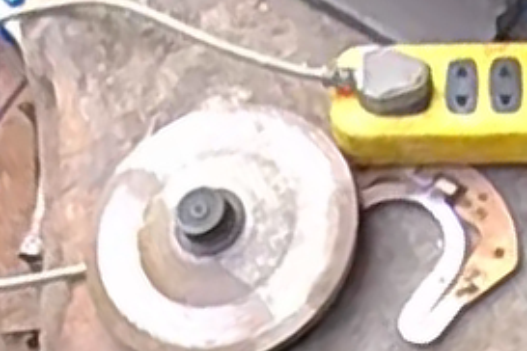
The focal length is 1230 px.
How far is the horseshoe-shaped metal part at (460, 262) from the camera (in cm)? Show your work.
Opposite edges: (430, 170), (430, 347)
True size ≈ 9.0 cm
Size in pixels = 347 - 170 = 177 px
Distance = focal length * true size / size in pixels = 1230 * 9.0 / 177 = 62.5 cm
